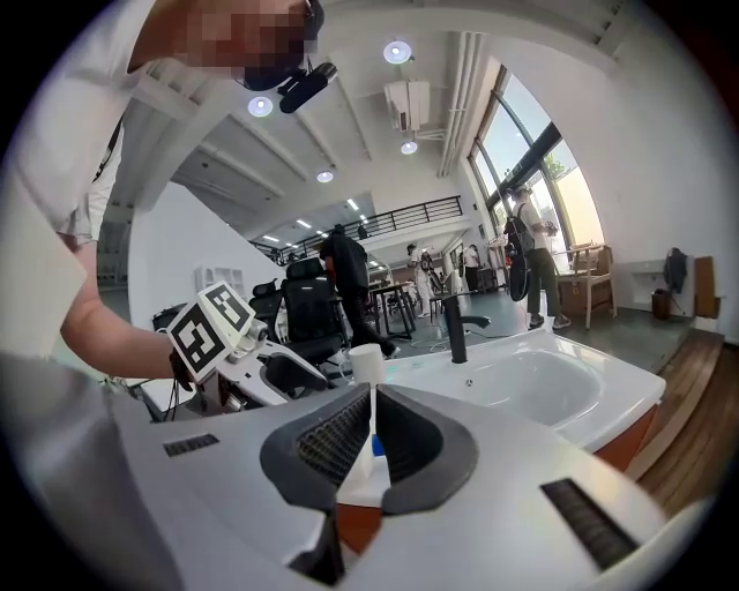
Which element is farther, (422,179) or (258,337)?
(422,179)

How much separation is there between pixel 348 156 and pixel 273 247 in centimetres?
541.0

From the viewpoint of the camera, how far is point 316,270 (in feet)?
5.182

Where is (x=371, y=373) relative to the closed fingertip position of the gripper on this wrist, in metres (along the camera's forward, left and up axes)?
(0.302, 0.001, -0.133)

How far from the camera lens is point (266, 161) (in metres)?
4.858

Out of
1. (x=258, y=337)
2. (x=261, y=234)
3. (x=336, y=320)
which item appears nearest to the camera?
(x=258, y=337)

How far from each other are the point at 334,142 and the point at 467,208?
546.0cm

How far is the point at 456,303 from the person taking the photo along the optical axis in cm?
41.8

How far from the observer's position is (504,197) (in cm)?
360.1

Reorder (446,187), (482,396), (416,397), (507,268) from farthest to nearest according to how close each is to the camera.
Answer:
(446,187) > (507,268) > (482,396) > (416,397)

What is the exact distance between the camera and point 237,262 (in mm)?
3430

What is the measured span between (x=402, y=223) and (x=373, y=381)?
692.2 centimetres

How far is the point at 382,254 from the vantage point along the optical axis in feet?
23.602

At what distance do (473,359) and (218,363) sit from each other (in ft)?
1.709

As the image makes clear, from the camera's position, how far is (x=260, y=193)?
616.5 centimetres

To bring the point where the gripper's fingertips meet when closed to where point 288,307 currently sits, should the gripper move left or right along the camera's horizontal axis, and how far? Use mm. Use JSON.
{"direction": "left", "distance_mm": 802}

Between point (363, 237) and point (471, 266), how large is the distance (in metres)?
4.318

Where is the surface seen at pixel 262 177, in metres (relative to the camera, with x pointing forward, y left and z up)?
(5.514, 4.575, 4.960)

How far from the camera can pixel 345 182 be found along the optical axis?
645.4 centimetres

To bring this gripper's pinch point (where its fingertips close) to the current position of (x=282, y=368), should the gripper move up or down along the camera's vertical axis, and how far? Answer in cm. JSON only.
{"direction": "down", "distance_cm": 5.6}

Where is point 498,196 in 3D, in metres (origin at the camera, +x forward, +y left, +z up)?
(3.887, -3.502, 2.881)

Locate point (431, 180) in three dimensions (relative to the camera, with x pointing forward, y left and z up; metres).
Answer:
(6.024, -2.280, 4.744)

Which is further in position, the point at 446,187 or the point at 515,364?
the point at 446,187

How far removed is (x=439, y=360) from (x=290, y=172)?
8.430 metres

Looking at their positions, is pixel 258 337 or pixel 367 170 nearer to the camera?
pixel 258 337

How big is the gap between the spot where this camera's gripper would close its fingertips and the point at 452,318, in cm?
37.9

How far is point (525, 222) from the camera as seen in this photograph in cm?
132.7
